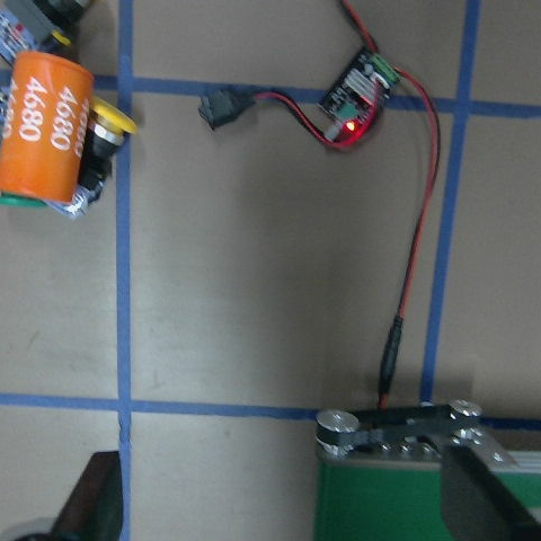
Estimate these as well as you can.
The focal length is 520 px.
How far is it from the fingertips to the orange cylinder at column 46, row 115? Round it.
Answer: 26 centimeters from the fingertips.
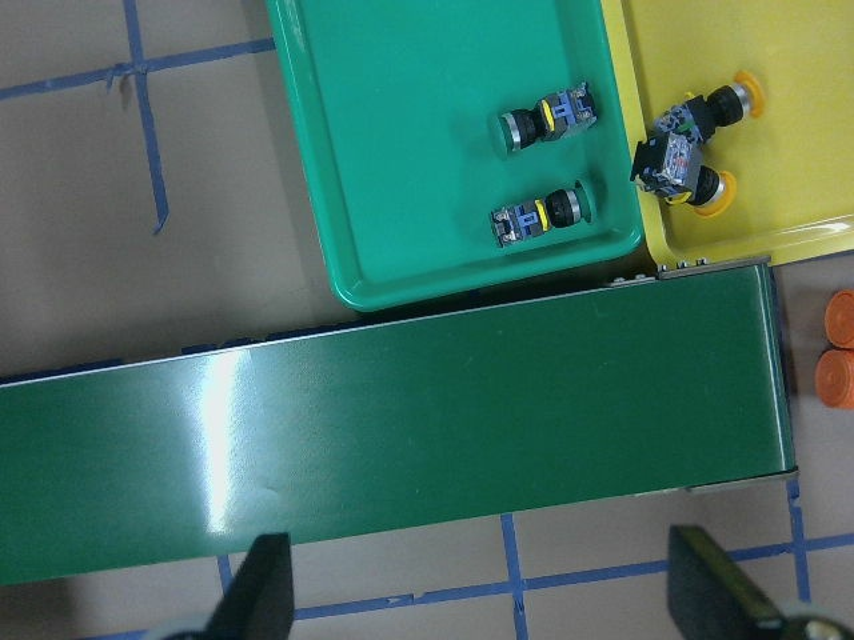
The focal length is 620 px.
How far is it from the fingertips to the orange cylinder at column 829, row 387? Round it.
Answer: 45 centimeters from the fingertips.
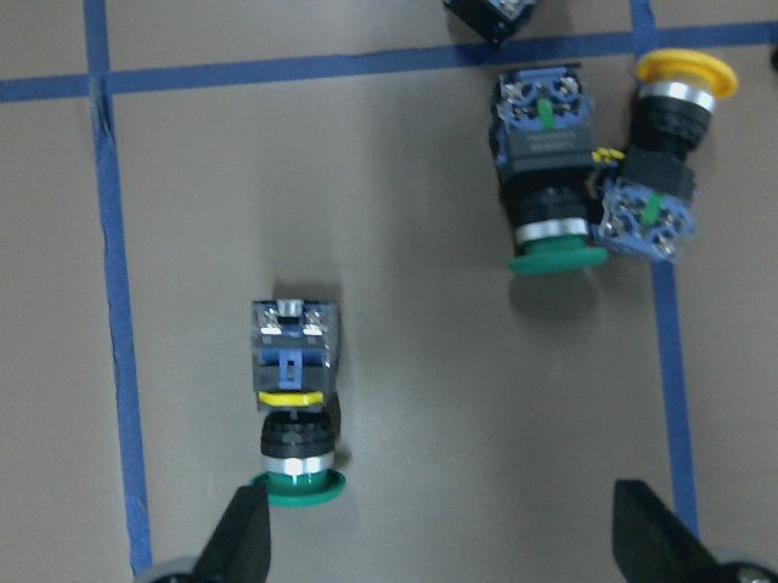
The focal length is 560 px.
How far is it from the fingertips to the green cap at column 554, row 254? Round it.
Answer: 11 centimeters from the fingertips.
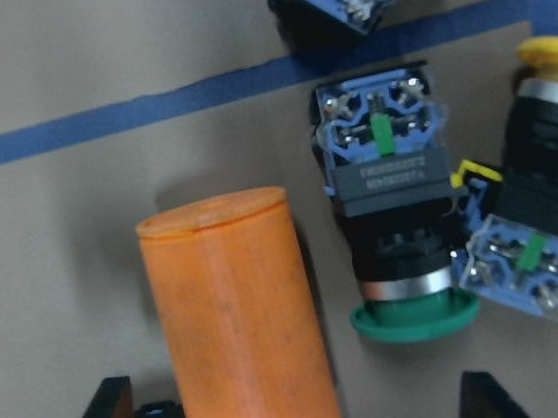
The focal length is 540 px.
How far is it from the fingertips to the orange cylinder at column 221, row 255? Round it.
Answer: 5 centimeters from the fingertips.
